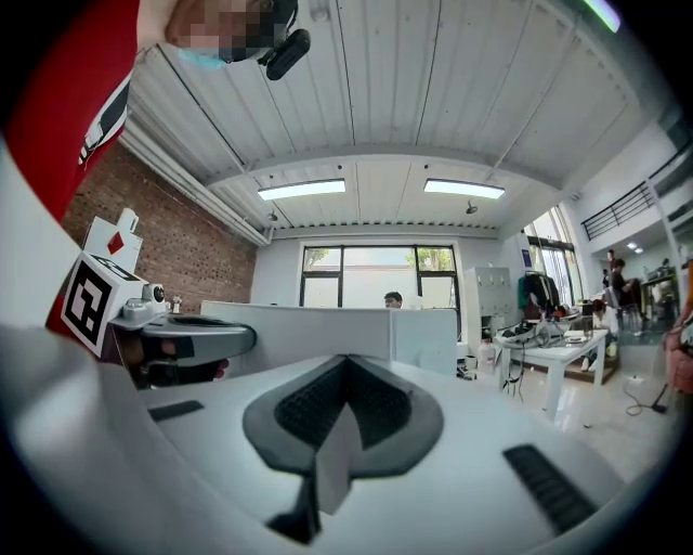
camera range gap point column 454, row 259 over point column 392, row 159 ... 171 centimetres
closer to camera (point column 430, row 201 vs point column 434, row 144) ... point column 434, row 144
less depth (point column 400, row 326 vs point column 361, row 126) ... point column 400, row 326
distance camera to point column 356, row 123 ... 135 centimetres
